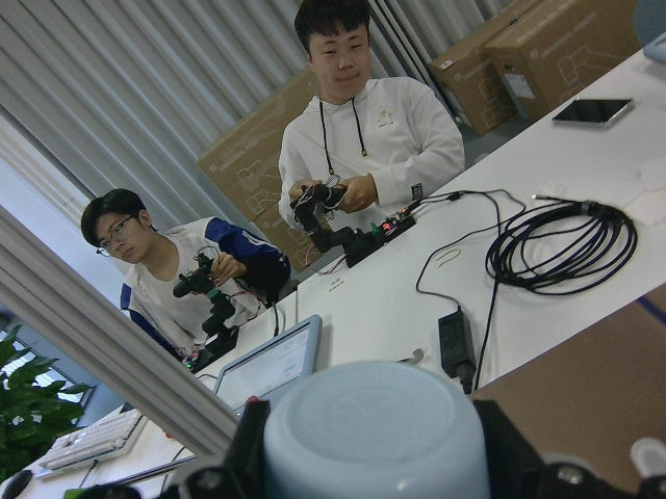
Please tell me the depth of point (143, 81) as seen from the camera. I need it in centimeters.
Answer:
311.4 cm
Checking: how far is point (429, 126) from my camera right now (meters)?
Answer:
1.411 m
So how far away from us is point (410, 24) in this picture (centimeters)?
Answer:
309.9 cm
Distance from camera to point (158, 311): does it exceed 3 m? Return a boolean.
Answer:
False
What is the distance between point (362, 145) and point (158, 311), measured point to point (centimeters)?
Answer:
85.0 cm
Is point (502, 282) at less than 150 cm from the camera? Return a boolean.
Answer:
True
